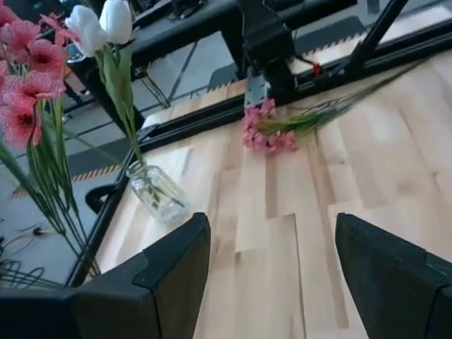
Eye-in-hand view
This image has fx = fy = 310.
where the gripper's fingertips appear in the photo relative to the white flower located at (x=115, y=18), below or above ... Below.
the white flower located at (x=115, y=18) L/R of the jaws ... Left.
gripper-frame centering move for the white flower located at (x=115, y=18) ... Left by 15.3 centimetres, up by 10.0 centimetres.
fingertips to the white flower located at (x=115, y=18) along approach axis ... 26.7 centimetres.
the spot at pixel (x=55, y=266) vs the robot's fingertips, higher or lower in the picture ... Lower.
